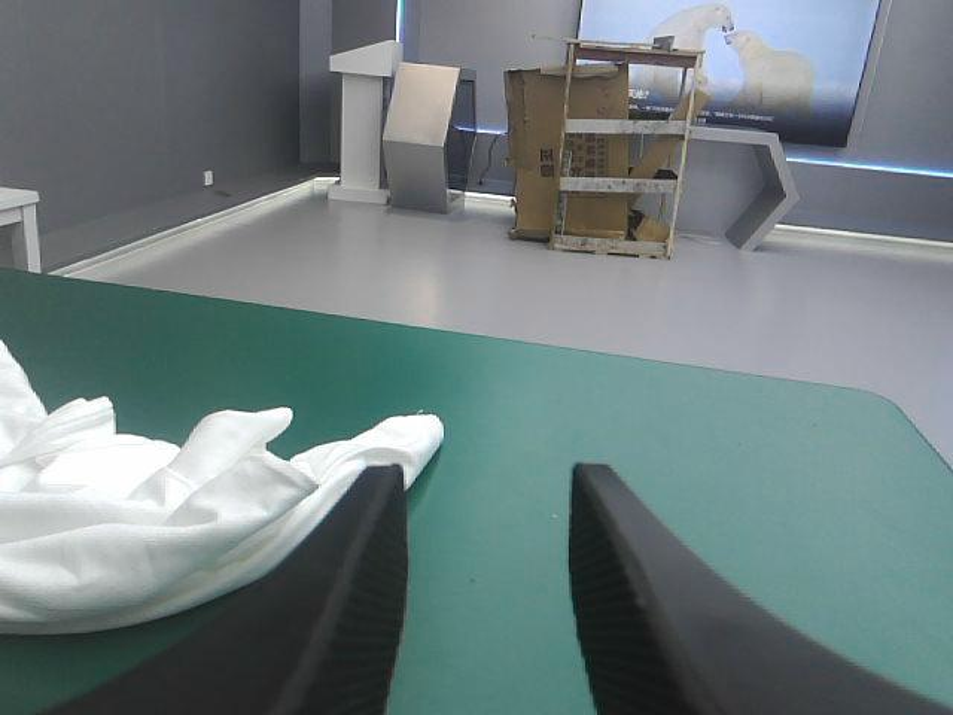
- lateral and vertical end effector move to the fabric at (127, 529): left 6 in and down 5 in
- remaining fingertip advance to the fabric: 7 in
